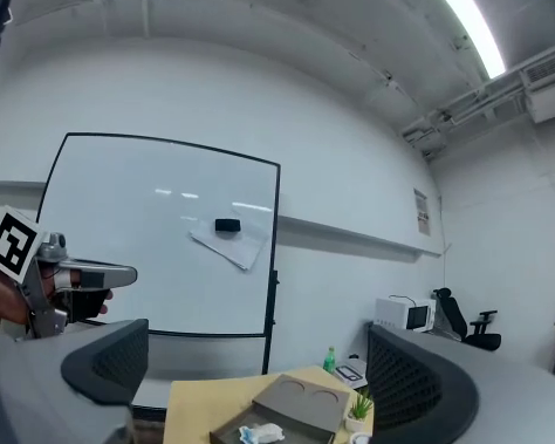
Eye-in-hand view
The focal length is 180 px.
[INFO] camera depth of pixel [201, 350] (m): 0.861
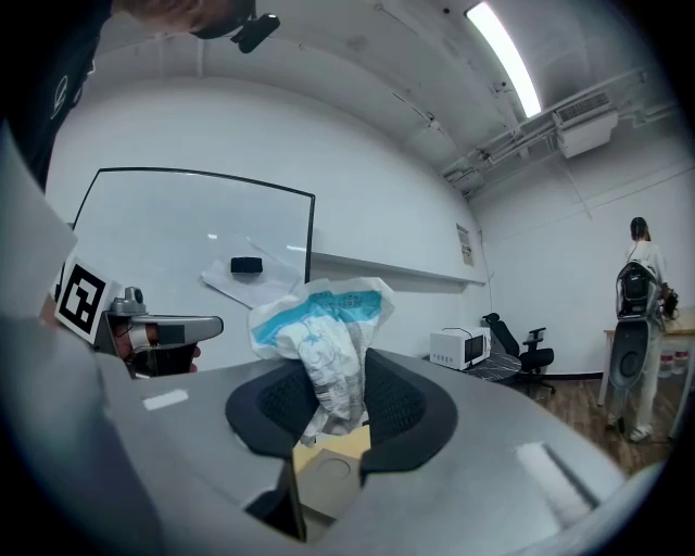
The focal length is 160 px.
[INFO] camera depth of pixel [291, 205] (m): 0.707
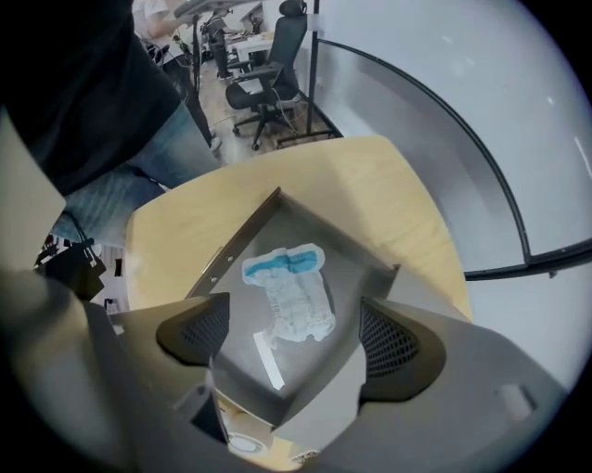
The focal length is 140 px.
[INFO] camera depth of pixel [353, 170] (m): 0.225
